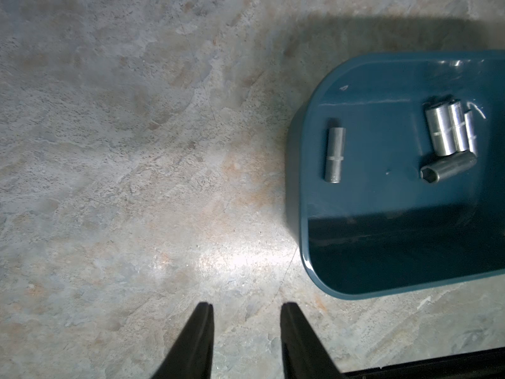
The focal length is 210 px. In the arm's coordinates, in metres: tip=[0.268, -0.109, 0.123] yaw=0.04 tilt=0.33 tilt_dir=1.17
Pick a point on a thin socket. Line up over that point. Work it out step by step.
Thin socket: at (336, 145)
Going straight down, the gripper lands at: (230, 227)
Error right in the image ≈ 0.098 m
Error up in the image ≈ 0.072 m
Image right, in the arm's axes = (cos(yaw), sin(yaw)) = (cos(0.04), sin(0.04)) = (0.999, 0.040)
Image up, in the arm's axes = (-sin(yaw), cos(yaw)) = (-0.040, 0.999)
Move = error right · image right + error up · image up = 0.098 · (0.999, 0.040) + 0.072 · (-0.040, 0.999) = (0.095, 0.076) m
New position = tip + move = (0.268, -0.109) + (0.095, 0.076) = (0.363, -0.033) m
Length of the move = √(0.095² + 0.076²) = 0.122 m
Lined up before moving (within 0.02 m)? 0.122 ≥ 0.02, so no
